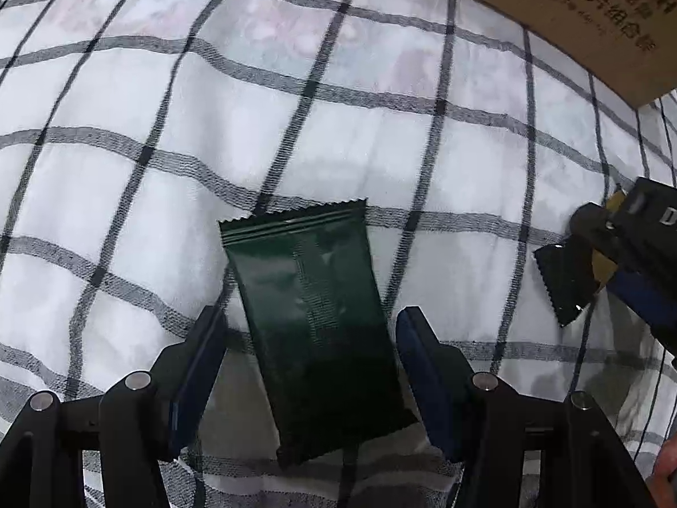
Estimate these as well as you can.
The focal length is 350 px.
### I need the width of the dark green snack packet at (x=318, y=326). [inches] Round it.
2 inches

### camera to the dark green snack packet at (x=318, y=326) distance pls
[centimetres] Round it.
11 centimetres

